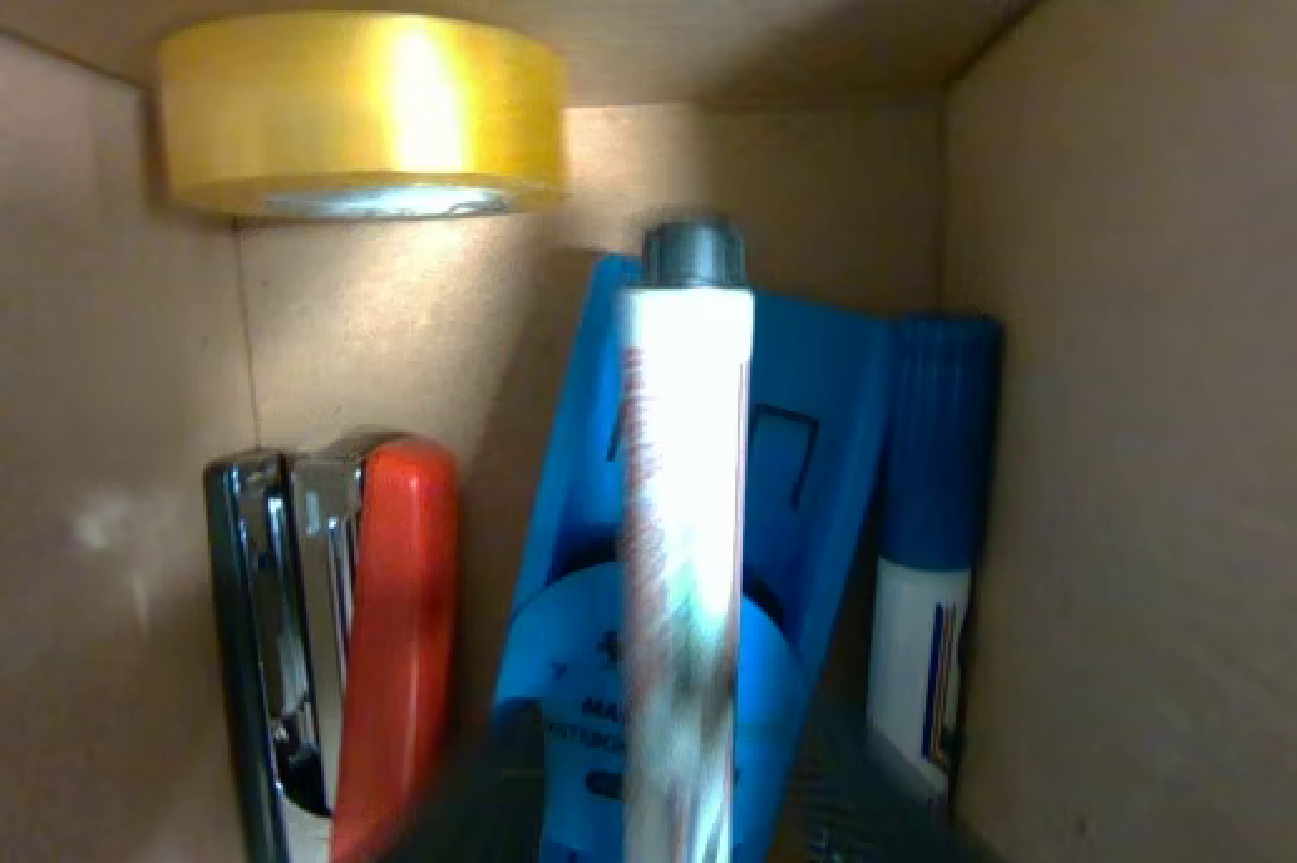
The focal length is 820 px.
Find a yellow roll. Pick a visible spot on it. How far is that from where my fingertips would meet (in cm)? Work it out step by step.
Where the fingertips would meet: at (659, 741), depth ~ 9.5 cm
Yellow roll: at (342, 114), depth ~ 9.8 cm
Forward = object depth - fingertip depth = 9.8 - 9.5 = 0.3 cm
Right of the fingertips ~ -3.9 cm
Down from the fingertips ~ -7.5 cm
Distance = sqrt(forward**2 + right**2 + down**2) = sqrt(0.3**2 + (-3.9)**2 + (-7.5)**2) = 8.5 cm
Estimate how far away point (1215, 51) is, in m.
0.064
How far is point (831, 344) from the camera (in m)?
0.132
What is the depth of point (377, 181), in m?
0.105
